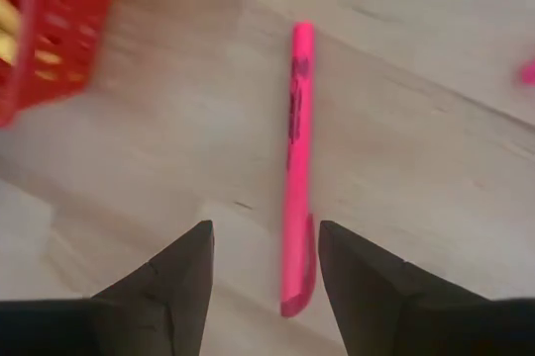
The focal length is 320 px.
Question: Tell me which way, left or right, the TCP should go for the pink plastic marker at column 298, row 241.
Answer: From what I can see, right.

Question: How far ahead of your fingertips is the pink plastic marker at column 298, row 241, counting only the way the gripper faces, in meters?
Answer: Something like 0.036 meters.

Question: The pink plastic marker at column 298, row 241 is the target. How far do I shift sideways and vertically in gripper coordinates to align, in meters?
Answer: The gripper should go 0.018 meters to the right and 0.025 meters down.

